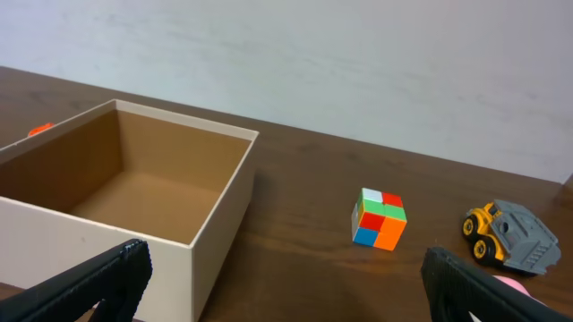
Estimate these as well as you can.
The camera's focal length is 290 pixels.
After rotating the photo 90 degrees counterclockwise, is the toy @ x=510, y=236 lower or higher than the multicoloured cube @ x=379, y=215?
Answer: Higher
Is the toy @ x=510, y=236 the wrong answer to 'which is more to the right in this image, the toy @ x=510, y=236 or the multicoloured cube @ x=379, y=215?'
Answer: No
